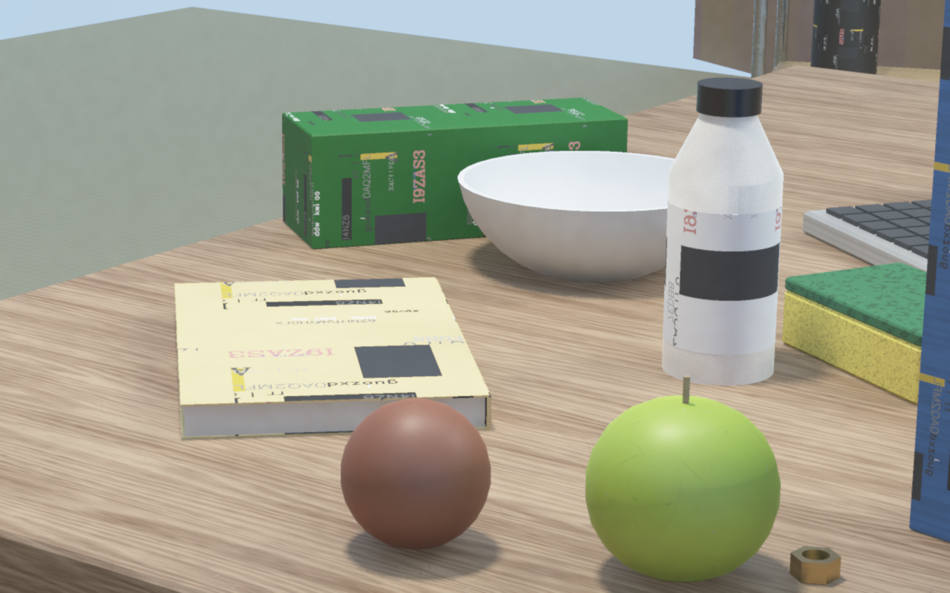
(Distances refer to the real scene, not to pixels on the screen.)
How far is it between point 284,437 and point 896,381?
282 millimetres

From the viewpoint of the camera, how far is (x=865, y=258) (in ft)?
4.220

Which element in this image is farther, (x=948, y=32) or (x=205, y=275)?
(x=205, y=275)

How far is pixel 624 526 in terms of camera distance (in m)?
0.819

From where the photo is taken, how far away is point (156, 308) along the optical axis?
118.2 centimetres

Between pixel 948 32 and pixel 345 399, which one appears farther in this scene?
pixel 345 399

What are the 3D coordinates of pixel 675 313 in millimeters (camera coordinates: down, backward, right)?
(8, -1074, 93)

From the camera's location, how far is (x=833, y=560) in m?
0.844

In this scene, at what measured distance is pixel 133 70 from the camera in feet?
20.348

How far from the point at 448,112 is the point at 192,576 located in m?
0.558

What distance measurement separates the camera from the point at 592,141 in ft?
4.394

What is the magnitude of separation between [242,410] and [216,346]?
82mm

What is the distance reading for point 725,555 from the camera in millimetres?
820

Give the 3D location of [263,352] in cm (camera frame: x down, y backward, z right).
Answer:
(2.6, -105.7, -9.7)

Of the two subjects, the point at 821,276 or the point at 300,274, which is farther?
the point at 300,274

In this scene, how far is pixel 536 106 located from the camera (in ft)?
4.506

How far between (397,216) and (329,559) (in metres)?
0.474
